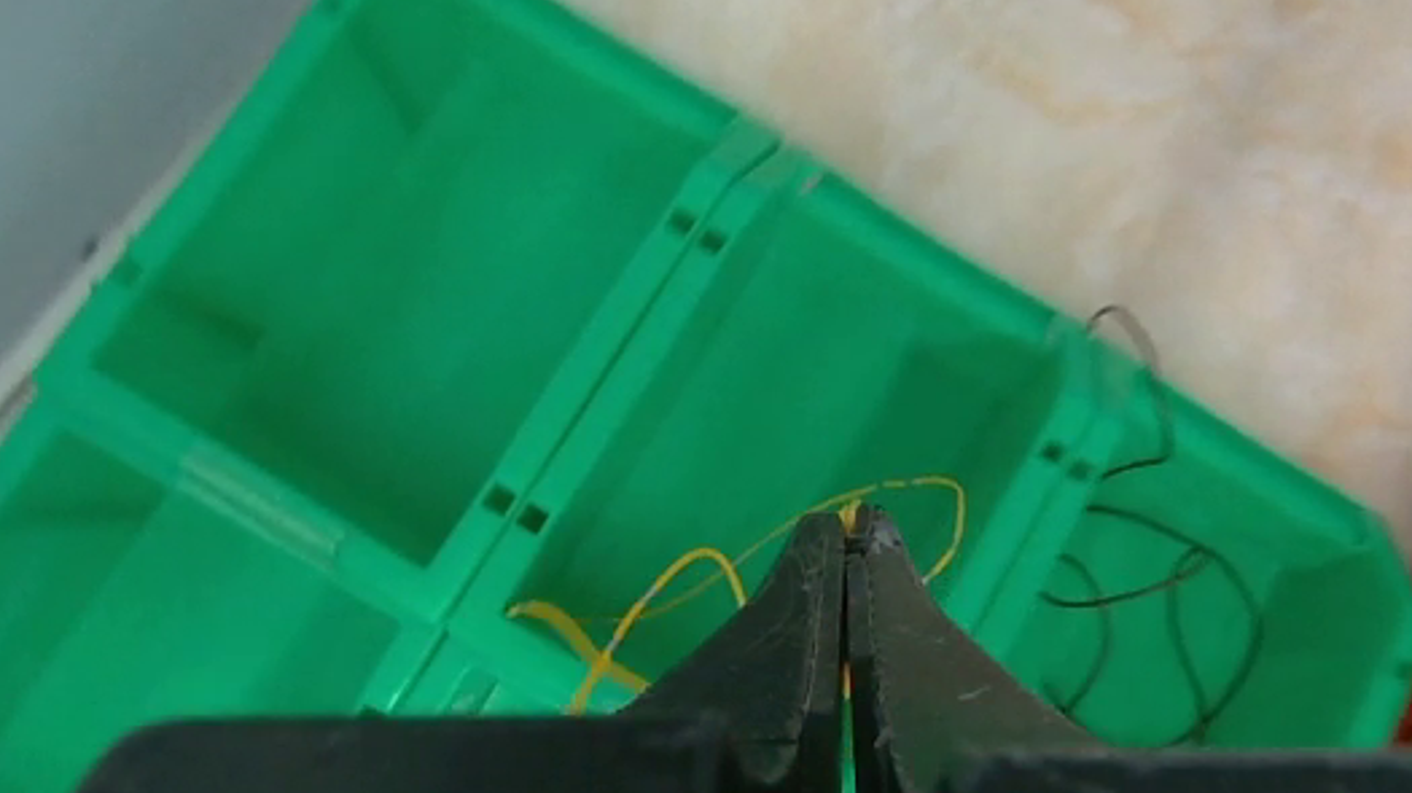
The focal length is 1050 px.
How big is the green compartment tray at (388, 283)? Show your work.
Actual span ≈ 16.9 cm
Edges: (245, 500), (567, 14)
Span in the image = √((567 − 245)² + (500 − 14)²) = 583 px
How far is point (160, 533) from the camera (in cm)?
33.5
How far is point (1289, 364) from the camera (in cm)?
39.2
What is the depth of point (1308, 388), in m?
0.392
